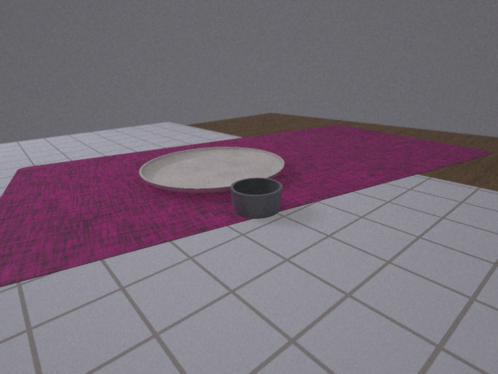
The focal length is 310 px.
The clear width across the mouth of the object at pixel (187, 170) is 6.2 in.
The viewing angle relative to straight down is 69 deg.
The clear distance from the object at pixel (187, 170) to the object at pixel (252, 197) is 0.3 in.
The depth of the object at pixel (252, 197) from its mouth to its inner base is 0.6 in.
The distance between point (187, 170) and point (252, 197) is 5.7 in.
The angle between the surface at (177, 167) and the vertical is 90 deg.
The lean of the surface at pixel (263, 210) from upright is 7 deg.
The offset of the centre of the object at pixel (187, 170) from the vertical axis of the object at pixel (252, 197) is 4.3 in.
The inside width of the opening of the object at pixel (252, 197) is 1.5 in.
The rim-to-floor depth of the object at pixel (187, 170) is 0.4 in.
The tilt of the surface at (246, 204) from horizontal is 85 deg.
